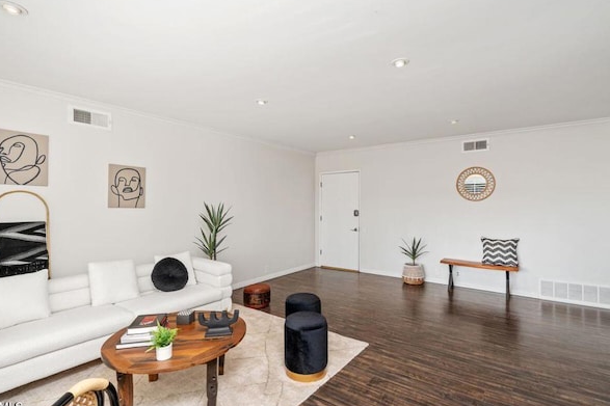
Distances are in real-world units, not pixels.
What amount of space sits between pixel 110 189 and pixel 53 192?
1.88 feet

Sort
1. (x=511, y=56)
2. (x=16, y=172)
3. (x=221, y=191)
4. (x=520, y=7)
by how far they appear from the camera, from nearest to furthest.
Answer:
(x=520, y=7), (x=511, y=56), (x=16, y=172), (x=221, y=191)

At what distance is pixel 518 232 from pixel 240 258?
15.5 ft

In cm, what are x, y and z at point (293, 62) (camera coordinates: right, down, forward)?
(-10, -123, 274)

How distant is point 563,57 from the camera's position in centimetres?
260

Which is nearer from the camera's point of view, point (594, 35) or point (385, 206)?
point (594, 35)

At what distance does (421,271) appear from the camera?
571cm

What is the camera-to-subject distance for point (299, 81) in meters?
3.16

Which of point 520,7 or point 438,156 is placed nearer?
point 520,7

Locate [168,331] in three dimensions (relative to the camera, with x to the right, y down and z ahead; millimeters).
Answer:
(-907, 861, 2087)

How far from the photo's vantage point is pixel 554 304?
4.55 metres

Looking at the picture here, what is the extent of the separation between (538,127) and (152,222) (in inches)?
238

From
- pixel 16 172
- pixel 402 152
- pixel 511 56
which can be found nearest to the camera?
pixel 511 56

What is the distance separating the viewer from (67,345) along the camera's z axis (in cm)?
263

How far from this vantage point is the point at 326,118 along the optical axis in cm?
453

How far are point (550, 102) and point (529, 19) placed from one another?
2.21 m

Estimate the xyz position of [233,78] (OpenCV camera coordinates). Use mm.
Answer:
(-705, -1230, 3093)

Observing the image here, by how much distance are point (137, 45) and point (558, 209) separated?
5.90 meters

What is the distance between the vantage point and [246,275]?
18.5ft

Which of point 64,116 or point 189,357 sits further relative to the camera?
point 64,116

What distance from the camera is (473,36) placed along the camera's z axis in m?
2.30

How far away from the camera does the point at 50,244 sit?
11.3ft

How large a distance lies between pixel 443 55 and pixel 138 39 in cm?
242
